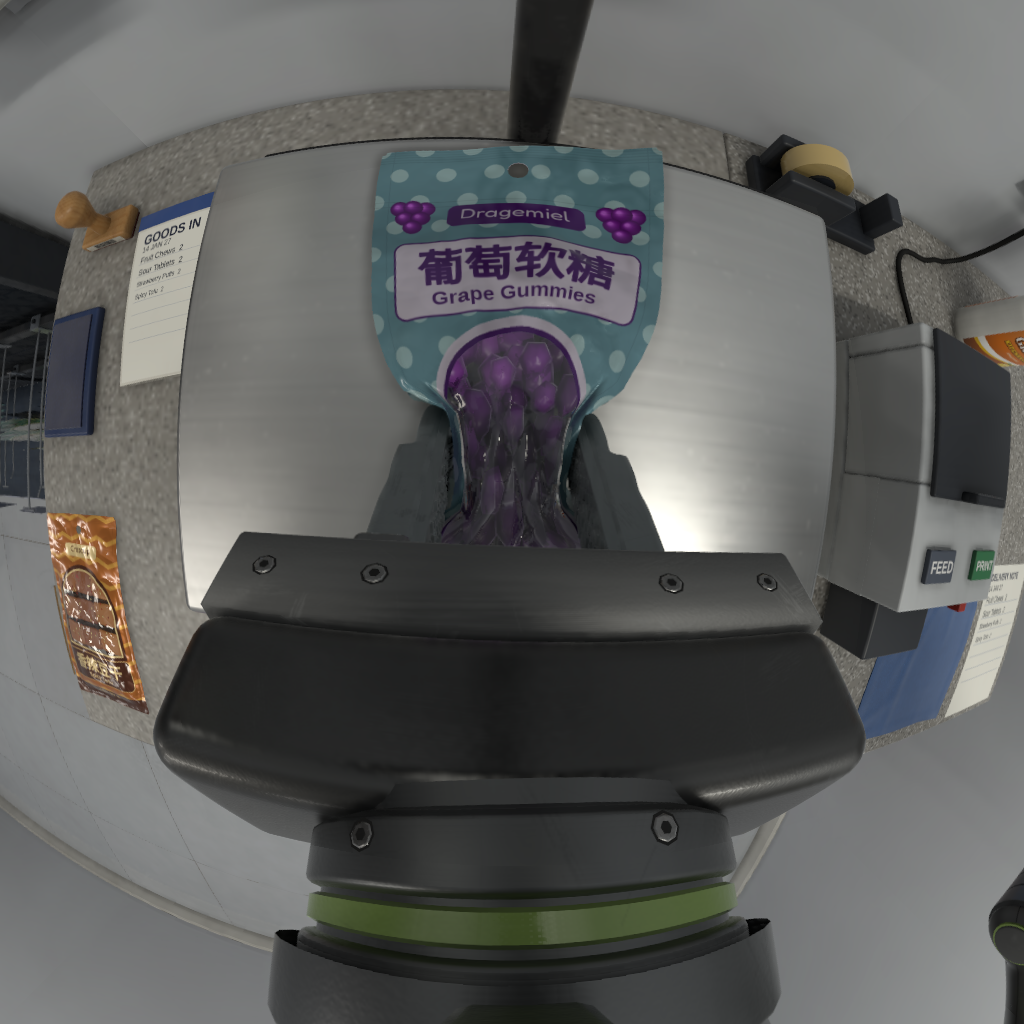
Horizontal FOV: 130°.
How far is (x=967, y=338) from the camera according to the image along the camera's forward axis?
10.31 inches

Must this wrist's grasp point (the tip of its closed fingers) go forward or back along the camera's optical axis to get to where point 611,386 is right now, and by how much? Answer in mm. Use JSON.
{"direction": "back", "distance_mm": 27}

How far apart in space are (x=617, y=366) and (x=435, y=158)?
11.6cm

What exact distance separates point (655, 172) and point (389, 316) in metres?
0.12

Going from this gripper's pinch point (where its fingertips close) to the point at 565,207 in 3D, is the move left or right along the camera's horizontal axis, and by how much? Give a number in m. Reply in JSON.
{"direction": "right", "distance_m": 0.021}

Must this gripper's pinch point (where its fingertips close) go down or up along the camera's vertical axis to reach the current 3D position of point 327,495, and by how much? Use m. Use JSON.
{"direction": "down", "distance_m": 0.022}

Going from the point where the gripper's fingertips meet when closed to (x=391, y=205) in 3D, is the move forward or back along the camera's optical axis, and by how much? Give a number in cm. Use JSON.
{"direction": "back", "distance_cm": 1.9}

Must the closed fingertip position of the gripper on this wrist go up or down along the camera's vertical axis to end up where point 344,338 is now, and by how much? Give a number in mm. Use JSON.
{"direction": "up", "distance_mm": 41}

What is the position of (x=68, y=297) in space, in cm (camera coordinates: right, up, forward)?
(-41.1, 19.9, 23.6)

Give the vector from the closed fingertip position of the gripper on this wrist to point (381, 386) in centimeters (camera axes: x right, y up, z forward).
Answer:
(-5.1, 2.1, 0.8)

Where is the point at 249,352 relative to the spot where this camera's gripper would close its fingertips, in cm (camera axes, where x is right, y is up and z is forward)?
(-11.3, 4.0, 0.2)

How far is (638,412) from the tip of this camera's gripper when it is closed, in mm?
55

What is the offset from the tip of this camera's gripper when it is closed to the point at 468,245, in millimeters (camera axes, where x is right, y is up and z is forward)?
(-15, 63, -24)

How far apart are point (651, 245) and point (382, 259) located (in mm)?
98

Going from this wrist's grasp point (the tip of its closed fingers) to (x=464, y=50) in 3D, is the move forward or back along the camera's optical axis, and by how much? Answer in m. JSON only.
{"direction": "forward", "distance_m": 0.031}

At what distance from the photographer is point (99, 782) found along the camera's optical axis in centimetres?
127.1

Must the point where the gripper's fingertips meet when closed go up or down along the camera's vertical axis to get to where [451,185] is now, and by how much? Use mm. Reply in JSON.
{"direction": "up", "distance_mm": 99}

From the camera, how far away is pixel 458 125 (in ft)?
0.79

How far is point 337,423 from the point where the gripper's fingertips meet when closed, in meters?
0.07

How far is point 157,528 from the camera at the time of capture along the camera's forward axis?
0.27 metres
